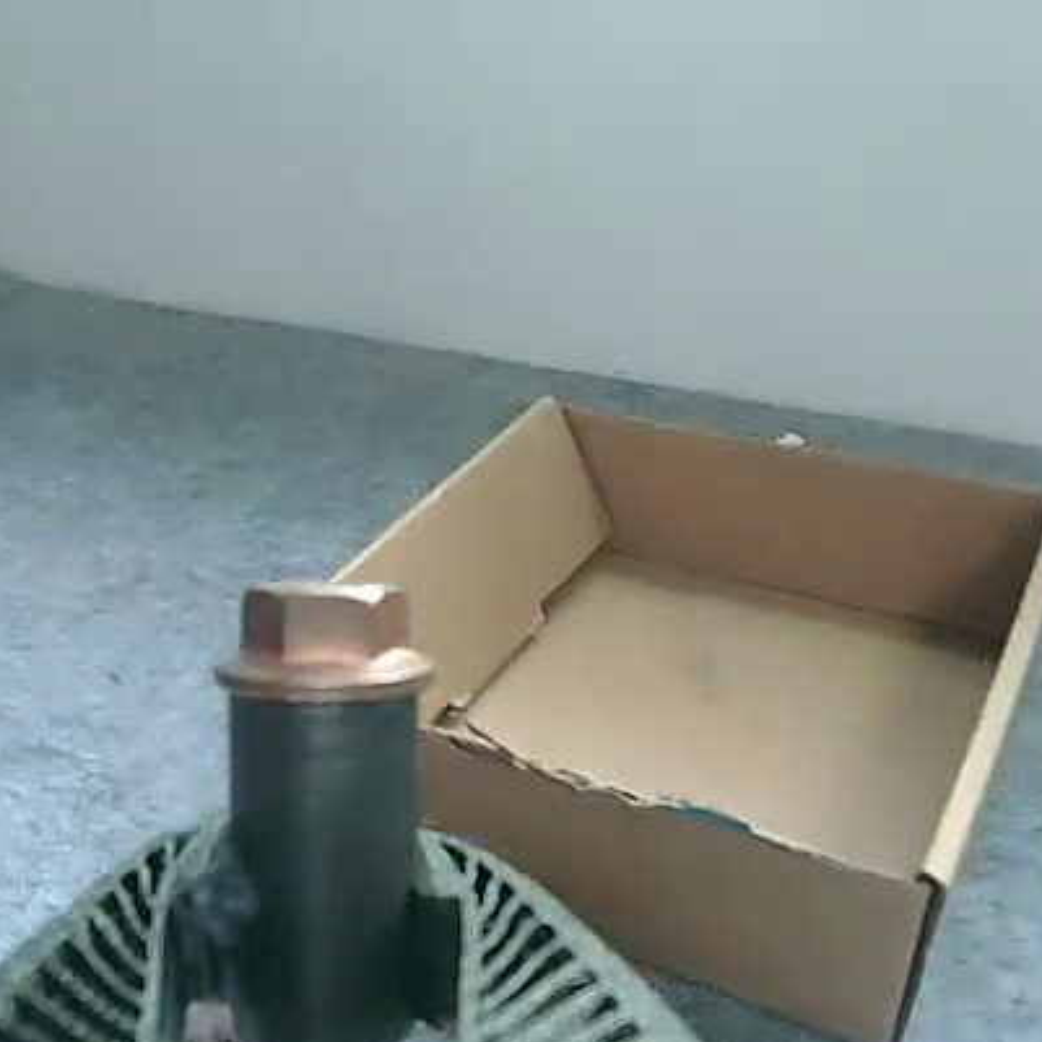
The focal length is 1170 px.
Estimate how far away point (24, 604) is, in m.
0.399
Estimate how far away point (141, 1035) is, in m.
0.093
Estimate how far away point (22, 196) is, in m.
0.658
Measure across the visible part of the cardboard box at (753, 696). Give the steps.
Real size: about 15.1 cm
Edge pixels: (358, 560), (989, 778)
Size in pixels = sqrt((989 - 358)^2 + (778 - 560)^2) = 668 px
